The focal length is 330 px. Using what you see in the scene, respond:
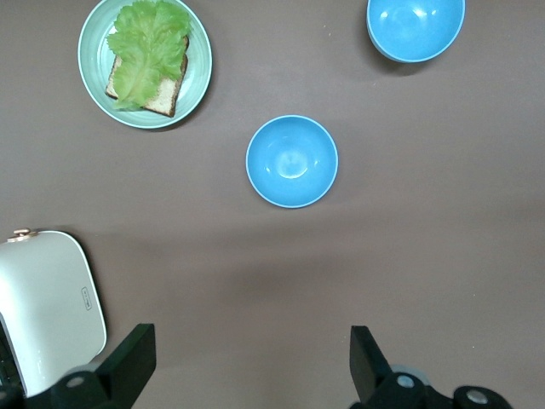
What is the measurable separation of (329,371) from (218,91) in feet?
1.70

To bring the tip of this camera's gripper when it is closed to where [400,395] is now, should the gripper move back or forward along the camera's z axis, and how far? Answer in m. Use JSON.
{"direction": "back", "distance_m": 0.067}

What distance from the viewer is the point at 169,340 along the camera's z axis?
58.3 cm

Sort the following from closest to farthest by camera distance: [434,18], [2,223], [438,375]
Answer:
[434,18]
[2,223]
[438,375]

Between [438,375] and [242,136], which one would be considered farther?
[438,375]

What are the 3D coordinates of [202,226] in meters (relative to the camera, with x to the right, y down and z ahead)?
(-0.121, 0.030, 0.549)

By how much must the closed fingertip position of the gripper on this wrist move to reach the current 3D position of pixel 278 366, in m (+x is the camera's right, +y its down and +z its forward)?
(0.017, 0.222, 0.424)

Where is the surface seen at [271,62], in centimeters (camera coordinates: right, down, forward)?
(-0.6, -22.5, 50.8)

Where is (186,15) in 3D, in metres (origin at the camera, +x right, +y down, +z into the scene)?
(-0.128, -0.280, 0.476)

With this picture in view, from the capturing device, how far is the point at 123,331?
1.905 feet

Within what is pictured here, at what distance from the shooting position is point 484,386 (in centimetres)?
59.1

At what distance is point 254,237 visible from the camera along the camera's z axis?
0.55m

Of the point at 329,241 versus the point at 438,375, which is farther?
the point at 438,375

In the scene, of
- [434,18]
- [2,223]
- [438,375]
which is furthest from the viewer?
[438,375]

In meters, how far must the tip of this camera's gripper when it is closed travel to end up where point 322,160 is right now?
0.38

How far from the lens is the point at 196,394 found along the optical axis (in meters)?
0.60

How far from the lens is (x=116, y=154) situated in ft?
1.75

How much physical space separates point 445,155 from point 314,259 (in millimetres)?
271

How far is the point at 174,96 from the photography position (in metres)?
0.50

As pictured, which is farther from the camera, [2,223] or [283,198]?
[2,223]

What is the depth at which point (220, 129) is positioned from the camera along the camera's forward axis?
52.5cm

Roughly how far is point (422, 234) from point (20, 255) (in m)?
0.60

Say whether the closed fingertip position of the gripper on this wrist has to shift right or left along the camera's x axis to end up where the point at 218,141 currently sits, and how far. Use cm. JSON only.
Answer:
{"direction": "left", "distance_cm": 8.0}

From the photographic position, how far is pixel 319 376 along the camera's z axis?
591 millimetres

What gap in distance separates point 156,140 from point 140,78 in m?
0.09

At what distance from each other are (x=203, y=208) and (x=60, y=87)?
0.29m

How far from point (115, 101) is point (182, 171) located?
146 millimetres
